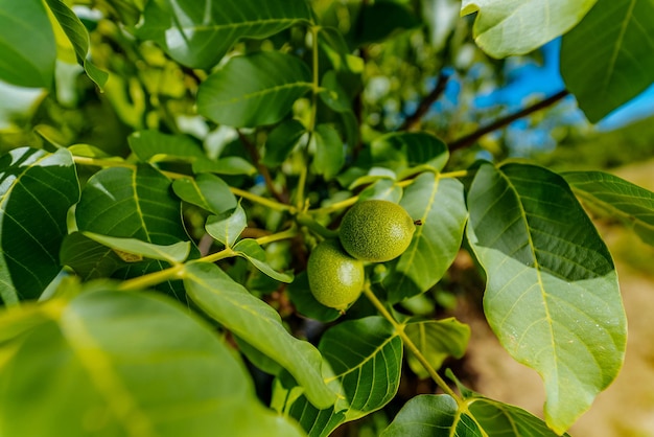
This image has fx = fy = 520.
Estimate how far from the lens the thin twig seen at (505,121) is.
[A] 0.235 m
[B] 0.700 m
[C] 1.210 m
[D] 0.405 m
Answer: D
Camera distance of the green leaf seen at (547,283)?
[A] 0.248 m
[B] 0.164 m
[C] 0.375 m
[D] 0.568 m
Answer: A
i need the depth for the green walnut seen at (376,230)
[A] 0.527 m
[B] 0.057 m
[C] 0.251 m
[D] 0.119 m
Answer: C
I want the depth gap: how far behind the surface at (490,7) is the surface at (210,199)?
[A] 0.039 m
[B] 0.022 m
Answer: A
